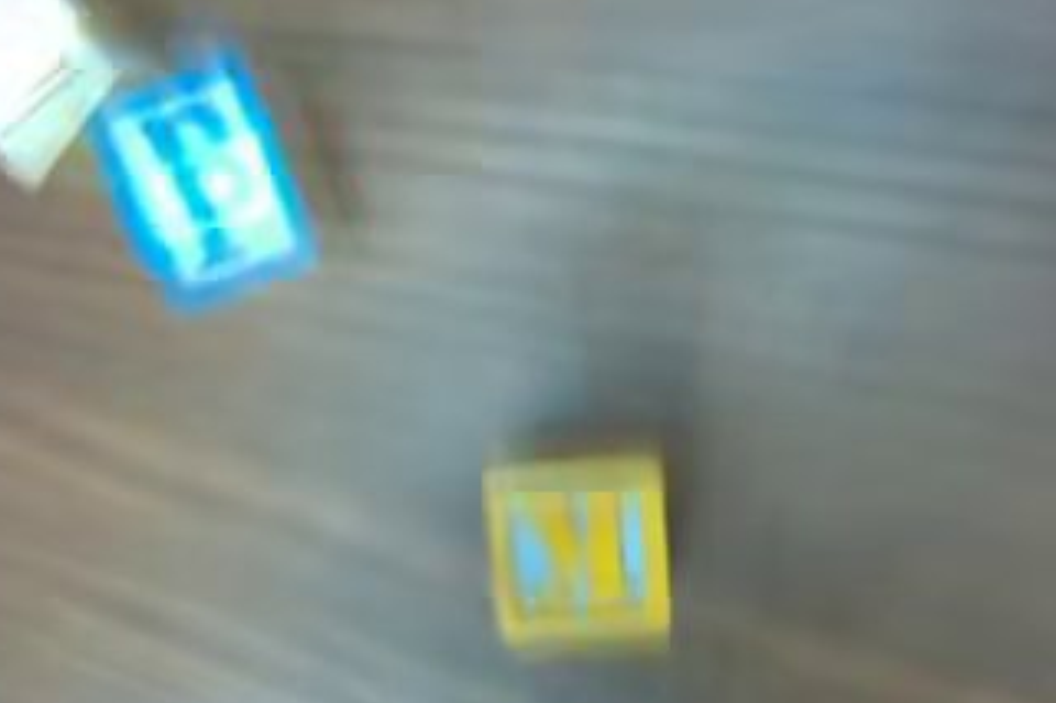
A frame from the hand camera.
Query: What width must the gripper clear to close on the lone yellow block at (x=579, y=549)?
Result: 3.2 centimeters
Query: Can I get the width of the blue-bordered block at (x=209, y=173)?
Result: 3.3 centimeters
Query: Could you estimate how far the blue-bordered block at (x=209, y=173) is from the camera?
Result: 19.7 centimeters
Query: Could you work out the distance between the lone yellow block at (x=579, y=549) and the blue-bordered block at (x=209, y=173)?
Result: 9.6 centimeters
